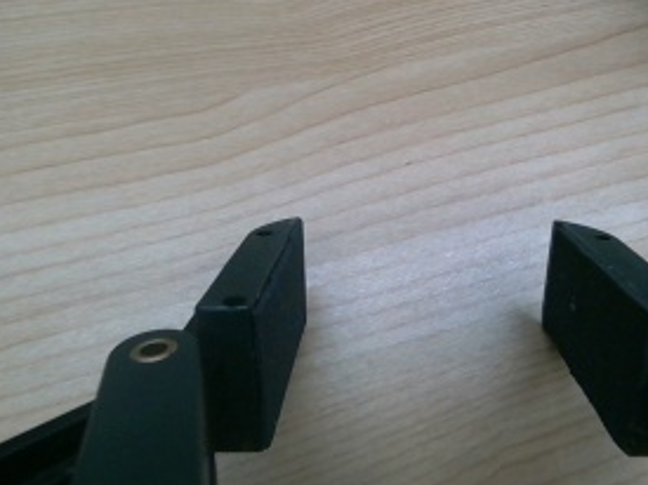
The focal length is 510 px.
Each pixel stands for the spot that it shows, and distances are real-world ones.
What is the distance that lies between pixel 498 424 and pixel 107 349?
0.262ft

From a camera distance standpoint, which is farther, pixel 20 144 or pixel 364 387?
pixel 20 144

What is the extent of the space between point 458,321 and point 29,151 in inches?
4.45

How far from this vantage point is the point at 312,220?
12.1 cm

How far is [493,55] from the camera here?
0.145 meters

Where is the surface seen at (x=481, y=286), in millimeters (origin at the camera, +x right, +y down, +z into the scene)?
(35, 10, 111)

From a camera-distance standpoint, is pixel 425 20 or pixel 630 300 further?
pixel 425 20

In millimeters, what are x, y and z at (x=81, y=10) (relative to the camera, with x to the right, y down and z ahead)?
(-73, -71, 161)

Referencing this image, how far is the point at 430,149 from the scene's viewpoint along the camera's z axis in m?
0.129

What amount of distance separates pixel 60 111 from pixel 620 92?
154 millimetres

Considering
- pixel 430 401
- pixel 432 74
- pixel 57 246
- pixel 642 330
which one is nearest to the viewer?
pixel 642 330

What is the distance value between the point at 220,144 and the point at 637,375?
10.6 cm

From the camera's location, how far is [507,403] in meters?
0.098

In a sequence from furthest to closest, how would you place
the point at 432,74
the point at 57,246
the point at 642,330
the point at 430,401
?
the point at 432,74, the point at 57,246, the point at 430,401, the point at 642,330

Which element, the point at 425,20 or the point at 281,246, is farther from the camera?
the point at 425,20

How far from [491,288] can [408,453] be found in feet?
0.128

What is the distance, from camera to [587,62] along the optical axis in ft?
0.466

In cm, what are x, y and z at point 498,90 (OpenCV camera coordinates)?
(4.9, -4.3, 13.8)

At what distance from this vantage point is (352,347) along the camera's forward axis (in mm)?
106

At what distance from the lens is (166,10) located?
0.159 meters

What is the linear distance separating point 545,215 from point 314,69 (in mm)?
75

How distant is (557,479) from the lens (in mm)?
92

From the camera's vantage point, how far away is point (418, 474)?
0.308 feet
